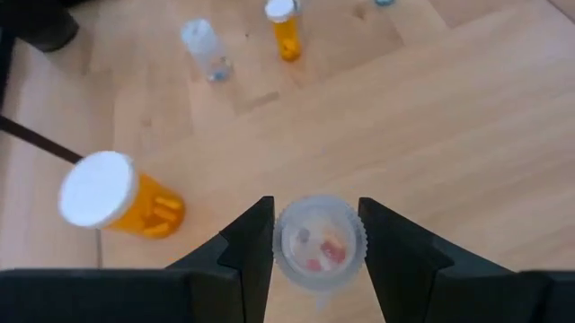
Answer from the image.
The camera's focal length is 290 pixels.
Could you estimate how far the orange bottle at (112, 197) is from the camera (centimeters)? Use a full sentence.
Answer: The camera sees the orange bottle at (112, 197) at a depth of 15.7 cm.
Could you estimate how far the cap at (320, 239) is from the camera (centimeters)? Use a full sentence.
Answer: The camera sees the cap at (320, 239) at a depth of 8.9 cm.
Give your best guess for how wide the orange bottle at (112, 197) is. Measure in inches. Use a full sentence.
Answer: The physical width of the orange bottle at (112, 197) comes out to 1.7 in.
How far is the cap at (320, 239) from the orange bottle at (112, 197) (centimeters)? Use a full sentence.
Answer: The straight-line distance between the cap at (320, 239) and the orange bottle at (112, 197) is 12.6 cm.
